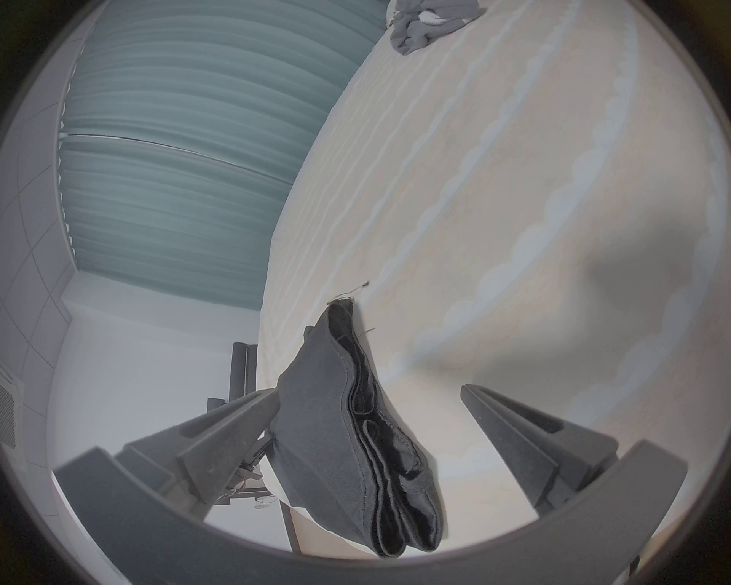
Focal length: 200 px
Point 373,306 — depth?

17.7cm

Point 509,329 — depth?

8.3cm

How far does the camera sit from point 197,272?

163.9cm

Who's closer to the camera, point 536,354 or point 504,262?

point 536,354

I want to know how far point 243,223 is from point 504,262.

186.5cm

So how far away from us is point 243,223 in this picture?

147.0cm

